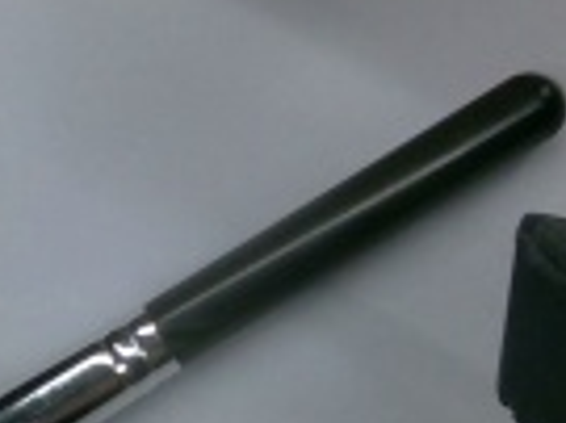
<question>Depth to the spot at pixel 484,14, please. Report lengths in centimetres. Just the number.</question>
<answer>16.6</answer>
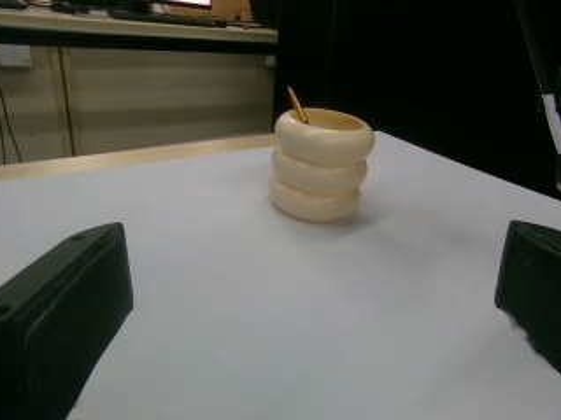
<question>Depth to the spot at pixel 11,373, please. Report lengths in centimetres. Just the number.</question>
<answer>5.4</answer>
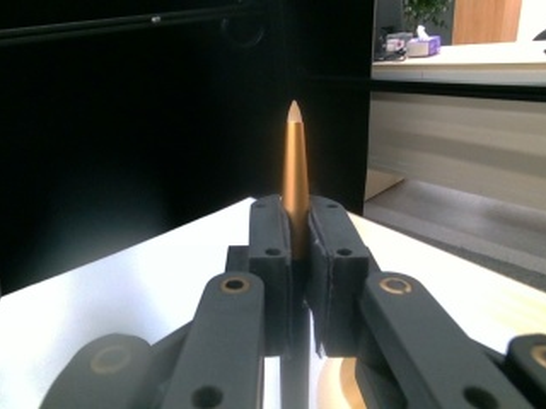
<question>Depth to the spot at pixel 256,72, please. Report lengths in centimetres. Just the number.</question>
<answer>137.0</answer>
